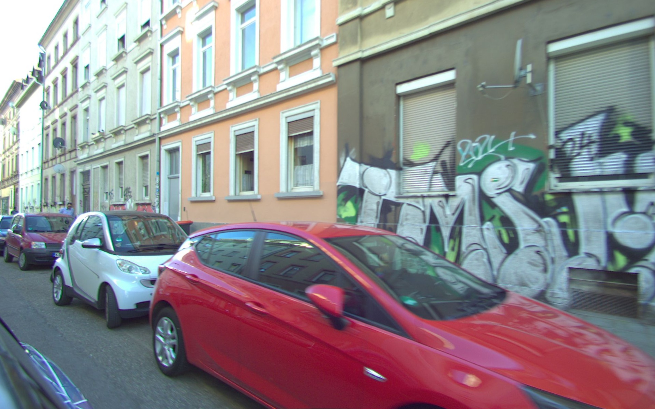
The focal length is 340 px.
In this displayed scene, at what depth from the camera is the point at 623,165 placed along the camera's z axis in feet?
14.5

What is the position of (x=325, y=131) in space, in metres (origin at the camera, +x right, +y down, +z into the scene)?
(0.08, -1.54, 7.50)

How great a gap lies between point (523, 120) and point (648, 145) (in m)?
1.43

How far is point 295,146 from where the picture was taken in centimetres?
851

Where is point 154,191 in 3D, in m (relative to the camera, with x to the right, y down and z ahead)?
(-6.53, -0.46, 13.23)

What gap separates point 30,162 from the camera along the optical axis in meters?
30.4

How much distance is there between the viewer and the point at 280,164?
8460 mm

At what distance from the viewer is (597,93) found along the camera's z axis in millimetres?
4653

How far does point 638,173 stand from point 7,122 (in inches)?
2224

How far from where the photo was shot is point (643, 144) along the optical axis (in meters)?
4.27

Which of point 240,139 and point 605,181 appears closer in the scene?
point 605,181

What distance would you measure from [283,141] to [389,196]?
3275 millimetres

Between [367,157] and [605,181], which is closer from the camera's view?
[605,181]

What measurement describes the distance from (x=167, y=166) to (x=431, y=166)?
10.4 metres

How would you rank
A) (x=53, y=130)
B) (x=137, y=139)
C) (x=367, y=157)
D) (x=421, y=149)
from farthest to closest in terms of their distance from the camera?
(x=53, y=130)
(x=137, y=139)
(x=367, y=157)
(x=421, y=149)

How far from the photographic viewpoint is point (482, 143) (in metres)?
5.34

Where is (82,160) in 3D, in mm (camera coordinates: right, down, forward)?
(-13488, -2338, 19093)

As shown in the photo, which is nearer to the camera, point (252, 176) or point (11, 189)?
point (252, 176)

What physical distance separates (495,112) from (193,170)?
30.1 feet

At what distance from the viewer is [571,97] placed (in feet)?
15.6

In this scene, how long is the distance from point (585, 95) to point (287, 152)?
5.80 metres

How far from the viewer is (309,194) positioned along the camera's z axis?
7617mm

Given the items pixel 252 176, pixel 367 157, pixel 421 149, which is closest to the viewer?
pixel 421 149
